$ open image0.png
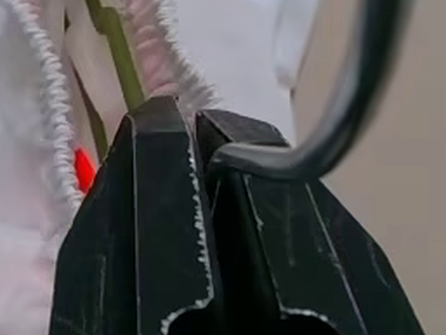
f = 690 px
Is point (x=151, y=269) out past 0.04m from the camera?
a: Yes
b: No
a: Yes
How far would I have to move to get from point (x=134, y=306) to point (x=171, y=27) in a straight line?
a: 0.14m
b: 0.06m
b: 0.06m
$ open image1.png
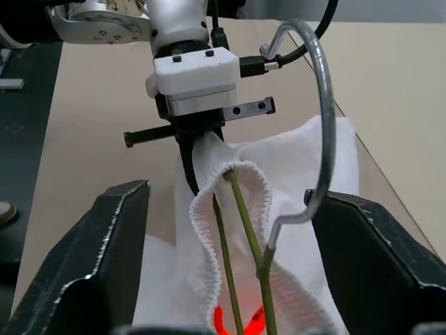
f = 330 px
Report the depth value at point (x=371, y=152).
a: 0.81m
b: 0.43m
b: 0.43m
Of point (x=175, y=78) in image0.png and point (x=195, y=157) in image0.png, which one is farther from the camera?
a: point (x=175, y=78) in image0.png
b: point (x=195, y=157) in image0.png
a: point (x=175, y=78) in image0.png
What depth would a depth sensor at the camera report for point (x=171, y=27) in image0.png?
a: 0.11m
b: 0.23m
a: 0.11m
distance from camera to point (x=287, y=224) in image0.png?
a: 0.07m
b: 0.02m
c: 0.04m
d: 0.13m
a: 0.07m
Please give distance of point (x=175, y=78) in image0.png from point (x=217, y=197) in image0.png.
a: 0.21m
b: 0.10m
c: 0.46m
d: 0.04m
d: 0.04m
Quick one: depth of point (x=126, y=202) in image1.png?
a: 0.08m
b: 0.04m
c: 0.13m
a: 0.08m
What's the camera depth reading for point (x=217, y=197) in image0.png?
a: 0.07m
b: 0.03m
a: 0.07m
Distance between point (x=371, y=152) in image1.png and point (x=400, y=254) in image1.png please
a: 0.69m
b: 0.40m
b: 0.40m
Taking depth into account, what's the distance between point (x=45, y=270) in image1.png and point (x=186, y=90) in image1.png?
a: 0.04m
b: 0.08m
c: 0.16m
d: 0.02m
c: 0.16m
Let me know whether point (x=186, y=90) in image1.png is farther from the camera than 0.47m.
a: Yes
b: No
b: No
